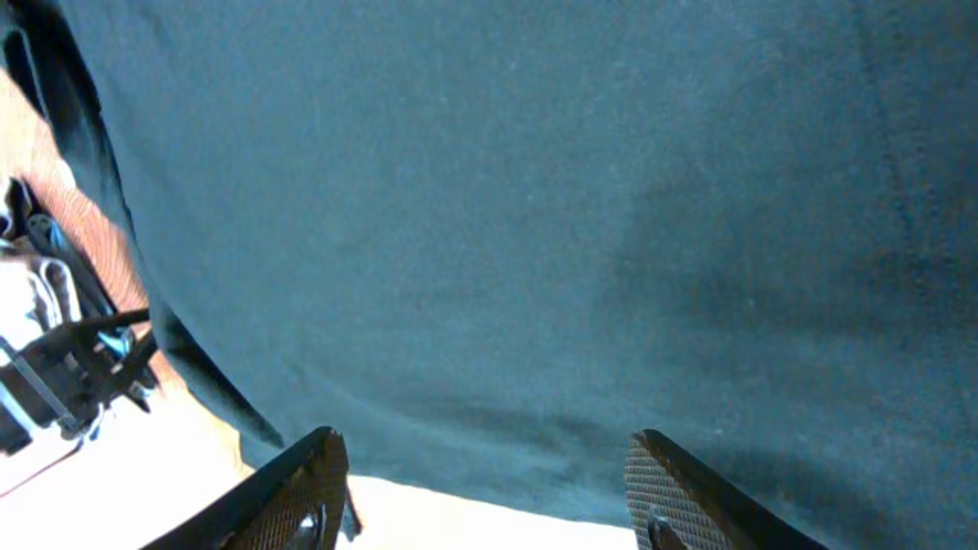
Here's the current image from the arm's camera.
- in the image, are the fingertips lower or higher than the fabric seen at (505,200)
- lower
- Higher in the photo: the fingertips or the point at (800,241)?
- the point at (800,241)
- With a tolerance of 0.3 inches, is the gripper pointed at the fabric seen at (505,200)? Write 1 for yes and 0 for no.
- 0
